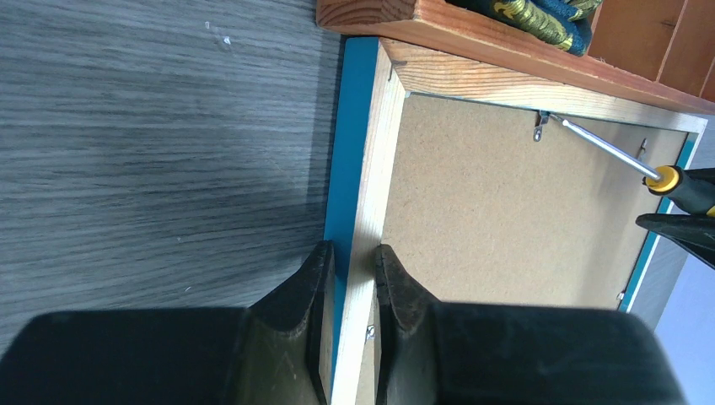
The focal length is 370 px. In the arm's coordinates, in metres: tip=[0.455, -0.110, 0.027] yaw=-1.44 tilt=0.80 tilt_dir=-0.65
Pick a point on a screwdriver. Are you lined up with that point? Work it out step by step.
Screwdriver: at (669, 183)
Where the gripper would land if lowered vertically: (351, 248)
Offset right in the picture ≈ 0.216 m
Offset up in the picture ≈ 0.002 m
Picture right, in the arm's axes = (cos(yaw), sin(yaw)) = (cos(-1.44), sin(-1.44)) = (0.130, -0.991)
Picture up, in the arm's axes = (-sin(yaw), cos(yaw)) = (0.991, 0.130)
Move = offset right × picture right + offset up × picture up = 0.216 × (0.130, -0.991) + 0.002 × (0.991, 0.130) = (0.030, -0.214) m
Target = tip + move = (0.455, -0.110) + (0.030, -0.214) = (0.485, -0.324) m
Length of the move = √(0.030² + (-0.214)²) = 0.216 m
Lined up (within 0.02 m)? 0.216 ≥ 0.02, so no
